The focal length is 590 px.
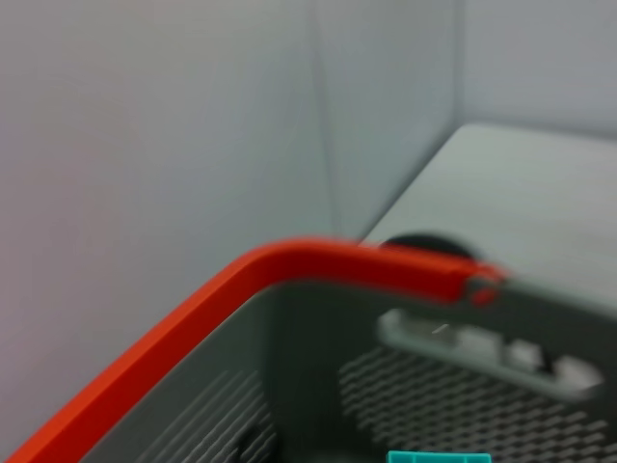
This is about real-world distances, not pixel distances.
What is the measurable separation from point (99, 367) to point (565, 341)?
26.8cm

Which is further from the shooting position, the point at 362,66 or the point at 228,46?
the point at 362,66

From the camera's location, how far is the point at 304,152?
51.8 cm

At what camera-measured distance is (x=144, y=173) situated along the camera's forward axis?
1.183 ft

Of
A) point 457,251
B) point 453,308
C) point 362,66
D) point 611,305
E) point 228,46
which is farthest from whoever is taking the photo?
point 362,66

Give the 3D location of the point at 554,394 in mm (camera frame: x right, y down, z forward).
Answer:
(132, 83, 310)

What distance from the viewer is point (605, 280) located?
0.565 meters

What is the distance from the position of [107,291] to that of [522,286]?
0.236 meters

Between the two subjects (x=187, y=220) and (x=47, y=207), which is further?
(x=187, y=220)

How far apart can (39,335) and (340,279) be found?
0.169 metres

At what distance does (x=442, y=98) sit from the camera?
796mm

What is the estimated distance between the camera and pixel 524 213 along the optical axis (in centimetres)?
66.6

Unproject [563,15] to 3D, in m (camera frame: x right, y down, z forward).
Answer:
(0.328, -0.276, 0.744)

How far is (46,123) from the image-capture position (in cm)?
29.7

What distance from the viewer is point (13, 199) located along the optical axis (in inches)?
11.46

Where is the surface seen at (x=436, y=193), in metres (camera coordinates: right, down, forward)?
(0.164, -0.051, 0.719)

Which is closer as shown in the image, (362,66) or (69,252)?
(69,252)

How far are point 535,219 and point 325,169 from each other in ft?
0.851

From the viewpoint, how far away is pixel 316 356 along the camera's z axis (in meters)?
0.375

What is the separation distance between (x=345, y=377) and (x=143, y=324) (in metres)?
0.138

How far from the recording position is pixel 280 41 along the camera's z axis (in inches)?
17.85

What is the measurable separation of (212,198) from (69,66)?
0.145m

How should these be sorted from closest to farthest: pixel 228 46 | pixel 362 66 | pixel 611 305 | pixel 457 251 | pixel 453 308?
pixel 611 305
pixel 453 308
pixel 228 46
pixel 457 251
pixel 362 66
